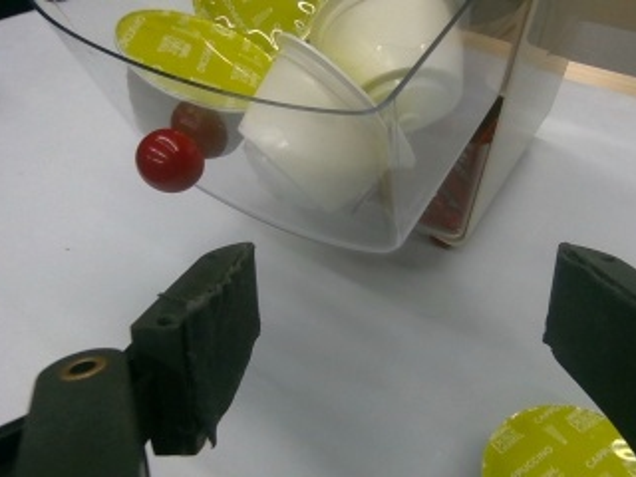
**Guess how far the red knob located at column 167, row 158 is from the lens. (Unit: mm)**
111 mm.

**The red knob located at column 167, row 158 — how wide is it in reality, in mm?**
16 mm.

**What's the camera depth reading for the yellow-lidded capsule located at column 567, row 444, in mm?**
143 mm.

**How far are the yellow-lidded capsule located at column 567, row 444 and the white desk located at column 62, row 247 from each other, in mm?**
265 mm.

